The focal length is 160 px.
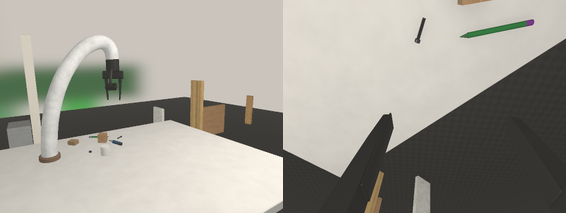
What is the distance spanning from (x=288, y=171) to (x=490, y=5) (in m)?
2.216

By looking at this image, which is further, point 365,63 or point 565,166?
point 365,63

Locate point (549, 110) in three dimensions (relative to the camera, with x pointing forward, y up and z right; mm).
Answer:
(1120, -26, 922)

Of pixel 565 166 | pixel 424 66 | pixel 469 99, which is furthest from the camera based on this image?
pixel 469 99

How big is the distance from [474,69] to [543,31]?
0.408 feet

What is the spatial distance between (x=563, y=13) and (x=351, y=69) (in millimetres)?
371

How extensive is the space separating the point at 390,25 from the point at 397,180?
5.659 ft

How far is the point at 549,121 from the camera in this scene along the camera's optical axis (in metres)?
1.179

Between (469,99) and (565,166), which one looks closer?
(565,166)

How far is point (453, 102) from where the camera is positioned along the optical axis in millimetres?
339

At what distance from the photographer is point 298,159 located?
1.528m

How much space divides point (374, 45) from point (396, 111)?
0.146m

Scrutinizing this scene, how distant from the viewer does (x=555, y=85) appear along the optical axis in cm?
100.7

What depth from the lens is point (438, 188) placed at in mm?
1765

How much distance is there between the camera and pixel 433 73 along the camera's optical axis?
0.995 feet

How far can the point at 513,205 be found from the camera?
6.397ft

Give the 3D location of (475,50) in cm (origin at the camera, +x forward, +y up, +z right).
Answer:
(27.6, 9.9, 9.1)

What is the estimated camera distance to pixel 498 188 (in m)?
1.742

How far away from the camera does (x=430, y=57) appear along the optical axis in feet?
0.939

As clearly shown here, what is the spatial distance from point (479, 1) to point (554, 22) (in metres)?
0.148

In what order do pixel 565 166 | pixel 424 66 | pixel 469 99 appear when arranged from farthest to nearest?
pixel 469 99
pixel 424 66
pixel 565 166

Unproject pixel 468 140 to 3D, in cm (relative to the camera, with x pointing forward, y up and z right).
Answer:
(132.5, -29.5, 37.3)
